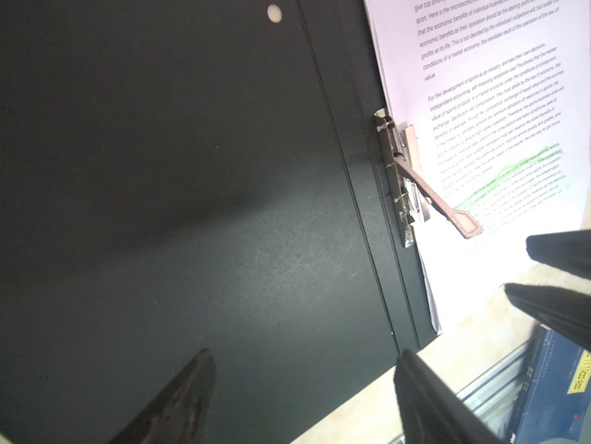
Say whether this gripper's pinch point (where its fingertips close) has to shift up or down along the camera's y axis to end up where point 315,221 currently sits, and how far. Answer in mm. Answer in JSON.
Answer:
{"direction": "up", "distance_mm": 51}

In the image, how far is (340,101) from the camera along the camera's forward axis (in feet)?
0.51

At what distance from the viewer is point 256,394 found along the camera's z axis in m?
0.18

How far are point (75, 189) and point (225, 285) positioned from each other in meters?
0.09

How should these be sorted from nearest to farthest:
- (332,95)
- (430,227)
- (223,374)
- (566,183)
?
(332,95) → (223,374) → (430,227) → (566,183)

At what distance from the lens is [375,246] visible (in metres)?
0.19

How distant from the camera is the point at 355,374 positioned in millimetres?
214

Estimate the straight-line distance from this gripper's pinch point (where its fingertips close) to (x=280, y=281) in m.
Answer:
0.08

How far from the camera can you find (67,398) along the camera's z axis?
0.473ft

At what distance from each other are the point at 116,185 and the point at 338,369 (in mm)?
197

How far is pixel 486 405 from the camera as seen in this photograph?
29.9cm

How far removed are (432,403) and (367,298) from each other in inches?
5.24

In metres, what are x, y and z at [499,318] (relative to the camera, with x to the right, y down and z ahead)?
(0.229, 0.100, 0.269)

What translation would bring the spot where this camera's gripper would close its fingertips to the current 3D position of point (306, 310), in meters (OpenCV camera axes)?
(0.005, 0.010, 0.088)

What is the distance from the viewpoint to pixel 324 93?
0.15 metres

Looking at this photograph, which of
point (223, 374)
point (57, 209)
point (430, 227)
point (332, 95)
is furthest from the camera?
point (430, 227)

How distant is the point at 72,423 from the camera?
148mm

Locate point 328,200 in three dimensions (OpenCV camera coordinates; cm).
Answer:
(2.3, -1.3, 16.7)

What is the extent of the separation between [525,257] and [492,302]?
0.181ft

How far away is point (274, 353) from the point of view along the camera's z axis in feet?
0.60

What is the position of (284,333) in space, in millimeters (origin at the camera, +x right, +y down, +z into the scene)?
(-8, 76, 181)

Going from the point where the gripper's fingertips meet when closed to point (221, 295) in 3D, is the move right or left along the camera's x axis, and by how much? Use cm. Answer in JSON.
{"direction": "left", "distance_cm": 4.9}

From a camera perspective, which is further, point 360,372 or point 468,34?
point 360,372

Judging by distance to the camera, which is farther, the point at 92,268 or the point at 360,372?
the point at 360,372

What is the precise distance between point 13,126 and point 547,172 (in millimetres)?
384

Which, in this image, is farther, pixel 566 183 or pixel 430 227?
pixel 566 183

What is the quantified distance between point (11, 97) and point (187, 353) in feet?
0.48
